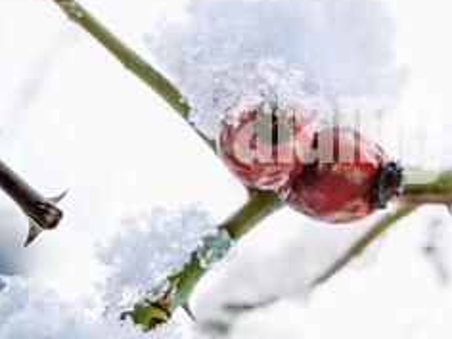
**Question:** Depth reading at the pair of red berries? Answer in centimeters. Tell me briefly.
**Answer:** Estimated at 15.1 cm.

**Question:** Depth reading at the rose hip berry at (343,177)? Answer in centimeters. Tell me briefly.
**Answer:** Estimated at 15.3 cm.

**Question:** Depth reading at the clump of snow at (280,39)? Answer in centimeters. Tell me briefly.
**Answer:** Estimated at 13.8 cm.

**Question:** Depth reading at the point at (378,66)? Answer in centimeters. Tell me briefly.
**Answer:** Estimated at 14.1 cm.

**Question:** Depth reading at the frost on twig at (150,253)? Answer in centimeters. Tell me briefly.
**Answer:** Estimated at 13.6 cm.

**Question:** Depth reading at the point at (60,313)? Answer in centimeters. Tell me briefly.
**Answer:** Estimated at 12.4 cm.

